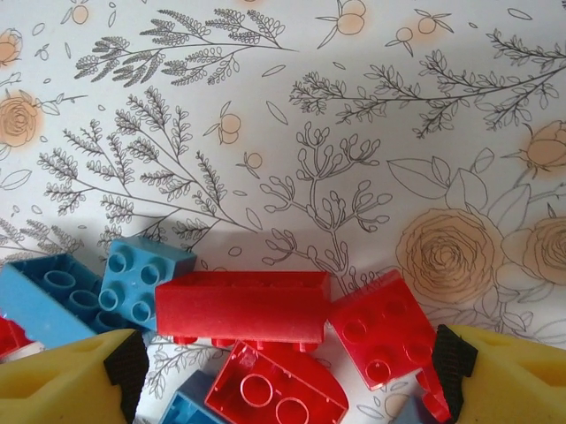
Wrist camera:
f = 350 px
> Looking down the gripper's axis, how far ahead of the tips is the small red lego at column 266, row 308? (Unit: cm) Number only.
2.9
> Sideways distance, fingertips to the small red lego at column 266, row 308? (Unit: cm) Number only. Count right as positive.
-0.8
